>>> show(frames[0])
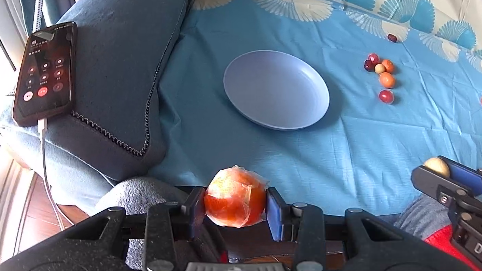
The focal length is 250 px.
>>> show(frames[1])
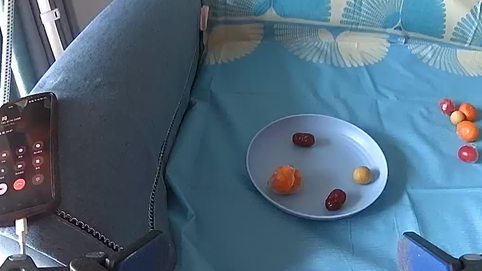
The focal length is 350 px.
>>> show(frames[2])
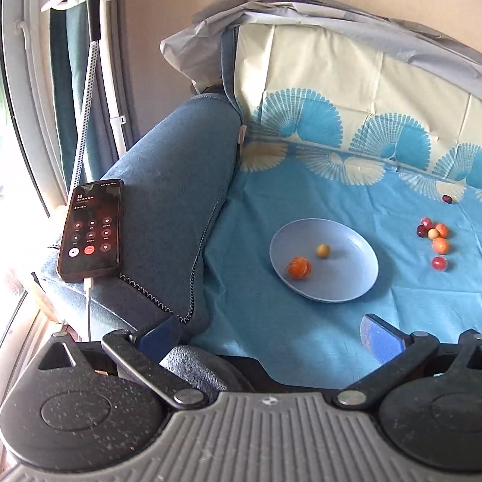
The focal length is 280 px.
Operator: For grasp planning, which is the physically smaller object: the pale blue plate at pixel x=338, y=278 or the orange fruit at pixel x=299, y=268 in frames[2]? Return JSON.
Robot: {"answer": "orange fruit"}
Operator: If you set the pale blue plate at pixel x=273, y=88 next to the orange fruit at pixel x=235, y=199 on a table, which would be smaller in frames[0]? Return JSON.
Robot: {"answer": "orange fruit"}
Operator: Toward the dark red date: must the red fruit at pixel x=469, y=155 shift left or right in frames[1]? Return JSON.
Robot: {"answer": "left"}
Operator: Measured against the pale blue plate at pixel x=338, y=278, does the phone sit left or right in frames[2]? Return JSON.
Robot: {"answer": "left"}
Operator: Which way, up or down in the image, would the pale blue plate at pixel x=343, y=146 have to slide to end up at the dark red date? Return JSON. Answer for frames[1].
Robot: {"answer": "down"}
